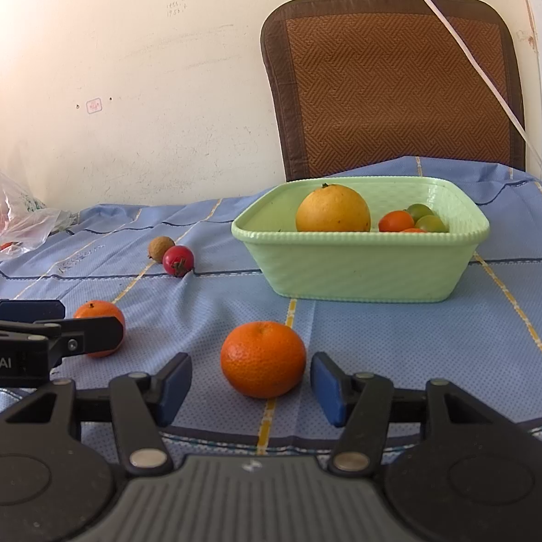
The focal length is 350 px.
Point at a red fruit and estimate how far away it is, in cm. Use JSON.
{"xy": [179, 258], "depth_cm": 29.2}
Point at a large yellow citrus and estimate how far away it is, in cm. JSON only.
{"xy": [332, 208], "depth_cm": 25.6}
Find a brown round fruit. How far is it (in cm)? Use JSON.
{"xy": [161, 243], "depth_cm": 32.9}
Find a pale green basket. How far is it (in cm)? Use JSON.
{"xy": [335, 266], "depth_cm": 20.4}
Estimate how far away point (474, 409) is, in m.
0.066
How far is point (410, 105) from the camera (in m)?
0.397
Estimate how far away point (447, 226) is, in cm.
25.8
